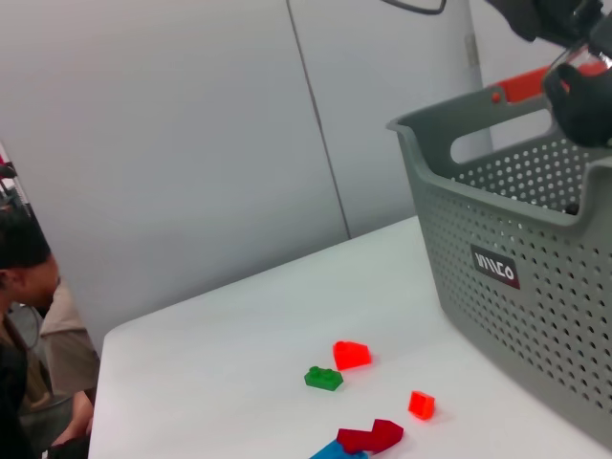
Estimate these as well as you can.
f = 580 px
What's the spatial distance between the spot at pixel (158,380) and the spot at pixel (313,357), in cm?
17.3 centimetres.
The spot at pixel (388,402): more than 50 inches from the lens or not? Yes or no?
No.
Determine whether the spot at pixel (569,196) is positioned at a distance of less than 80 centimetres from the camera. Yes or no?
Yes.
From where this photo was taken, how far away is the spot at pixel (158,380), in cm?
61.7 centimetres.
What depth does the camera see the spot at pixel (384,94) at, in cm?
85.1 centimetres.
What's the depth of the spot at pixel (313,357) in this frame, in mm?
572 millimetres.
